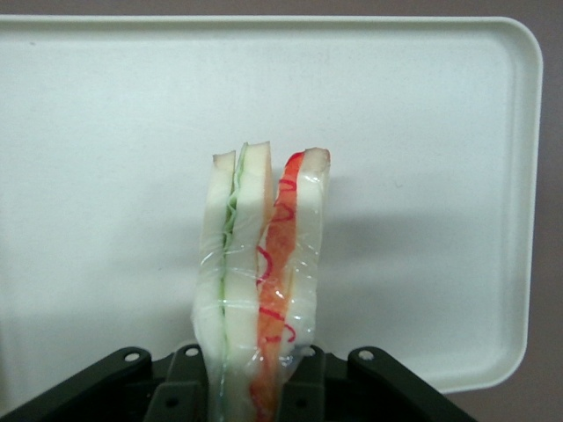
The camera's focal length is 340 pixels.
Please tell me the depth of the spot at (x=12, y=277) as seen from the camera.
217 mm
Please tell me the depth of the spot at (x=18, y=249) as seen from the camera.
215 mm
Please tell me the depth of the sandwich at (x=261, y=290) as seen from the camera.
112 mm
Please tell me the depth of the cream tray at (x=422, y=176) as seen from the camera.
244 mm
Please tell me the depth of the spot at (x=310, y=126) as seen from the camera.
229 mm
